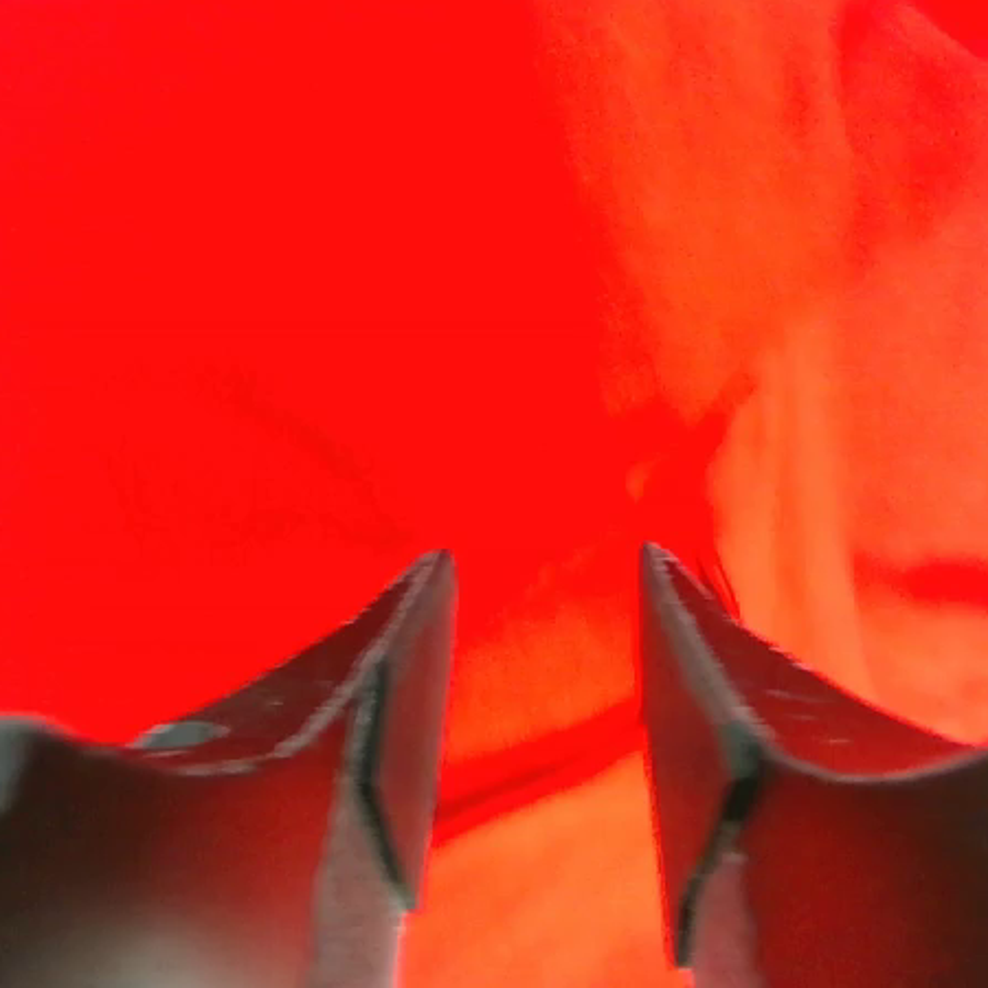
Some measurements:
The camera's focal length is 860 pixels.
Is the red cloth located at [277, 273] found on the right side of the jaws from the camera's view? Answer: Nope.
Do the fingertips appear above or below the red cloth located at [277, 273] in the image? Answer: Below.
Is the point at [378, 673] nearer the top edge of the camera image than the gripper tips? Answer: Nope.
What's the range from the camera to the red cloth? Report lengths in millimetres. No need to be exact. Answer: Roughly 142 mm.
